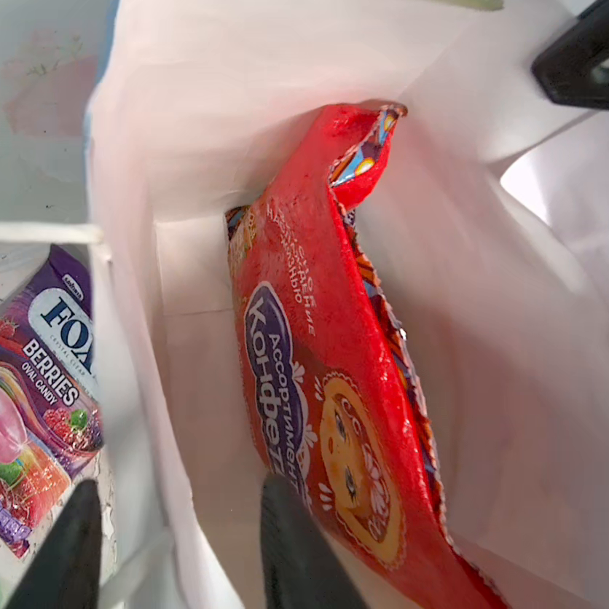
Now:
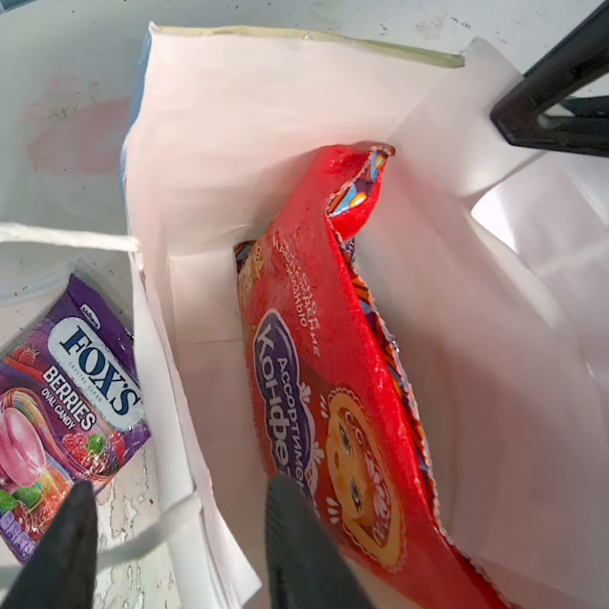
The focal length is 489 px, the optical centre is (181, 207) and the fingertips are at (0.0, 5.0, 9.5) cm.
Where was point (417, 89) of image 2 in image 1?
[440, 38]
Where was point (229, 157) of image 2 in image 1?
[220, 117]
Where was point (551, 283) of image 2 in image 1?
[587, 261]
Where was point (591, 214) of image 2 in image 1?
out of view
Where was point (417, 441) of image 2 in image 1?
[424, 440]
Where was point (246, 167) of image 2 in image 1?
[239, 128]
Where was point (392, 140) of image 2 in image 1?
[404, 99]
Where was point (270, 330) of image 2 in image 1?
[262, 304]
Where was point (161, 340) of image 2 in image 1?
[129, 336]
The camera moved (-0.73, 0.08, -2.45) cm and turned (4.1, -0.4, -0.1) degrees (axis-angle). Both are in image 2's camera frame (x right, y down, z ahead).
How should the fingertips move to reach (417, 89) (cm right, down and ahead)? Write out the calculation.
Match in image 1: (440, 38)
Lens distortion: small, but non-square pixels can throw off triangulation
Depth ≈ 19.7 cm
Right of the camera ≈ 9.5 cm
Down from the camera ≈ -4.4 cm
From the fingertips = (right, down, depth) - fingertips = (9.5, -4.4, 19.7) - (0.0, 5.0, 9.5) = (9.5, -9.4, 10.2) cm
Between the fingers? no
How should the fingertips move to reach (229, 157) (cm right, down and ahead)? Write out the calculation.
Match in image 1: (220, 117)
Lens distortion: small
Without the rotation = (220, 117) rotated by (-4.1, 0.4, 0.1) degrees = (223, 153)
Shift in x = 223 - 229 = -6 px, too small to triangulate
Depth ≈ 24.8 cm
Right of the camera ≈ 2.5 cm
Down from the camera ≈ -2.3 cm
From the fingertips = (right, down, depth) - fingertips = (2.5, -2.3, 24.8) - (0.0, 5.0, 9.5) = (2.5, -7.3, 15.3) cm
Between the fingers? no
